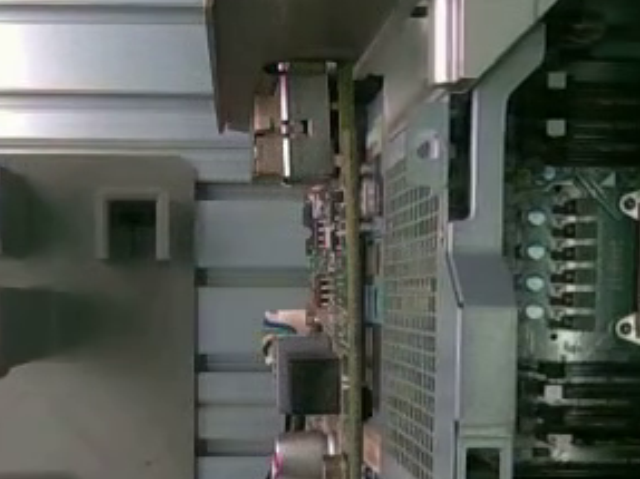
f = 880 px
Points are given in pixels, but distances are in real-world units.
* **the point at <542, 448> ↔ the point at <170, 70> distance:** 0.241 m
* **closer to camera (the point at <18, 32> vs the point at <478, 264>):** the point at <478, 264>
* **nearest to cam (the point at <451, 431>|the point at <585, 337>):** the point at <451, 431>
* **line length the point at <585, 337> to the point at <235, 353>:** 0.159 m
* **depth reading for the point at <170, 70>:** 0.410 m
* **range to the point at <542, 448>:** 0.396 m
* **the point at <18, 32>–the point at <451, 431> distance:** 0.277 m
